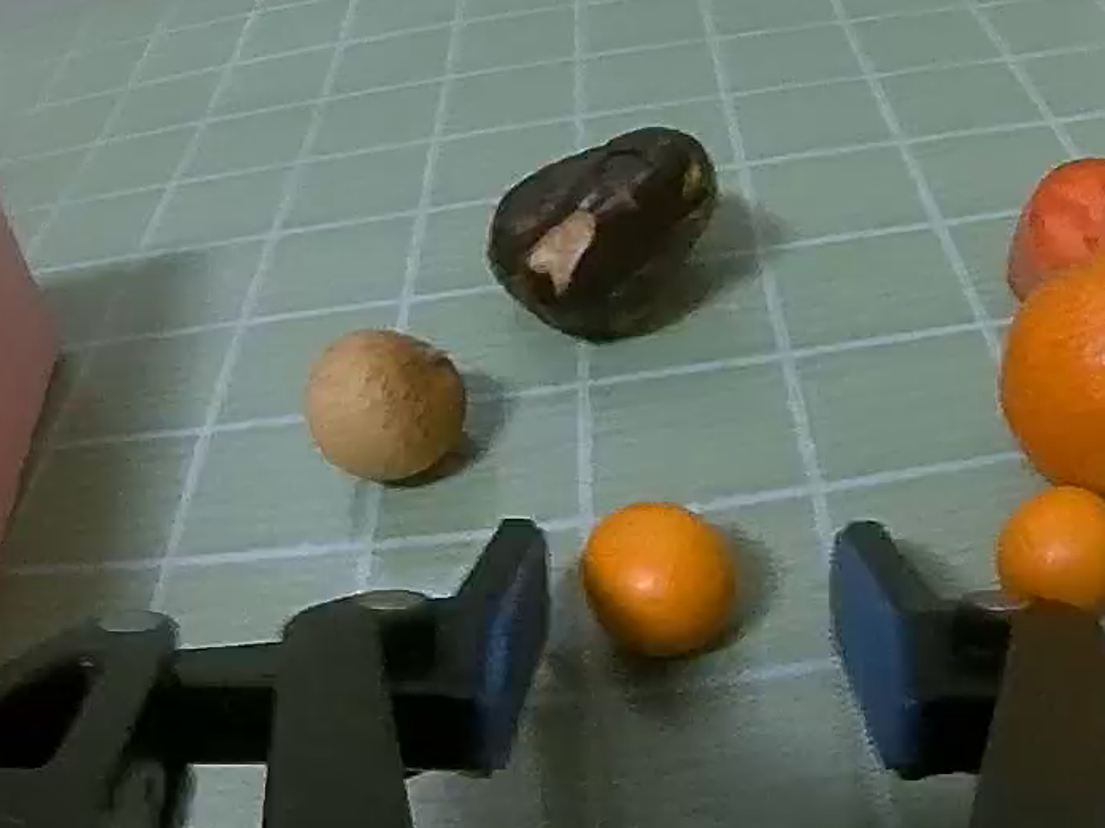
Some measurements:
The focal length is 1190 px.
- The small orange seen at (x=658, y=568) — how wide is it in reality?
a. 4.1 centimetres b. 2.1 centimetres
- b
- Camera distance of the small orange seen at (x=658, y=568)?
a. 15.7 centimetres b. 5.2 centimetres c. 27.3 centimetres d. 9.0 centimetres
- a
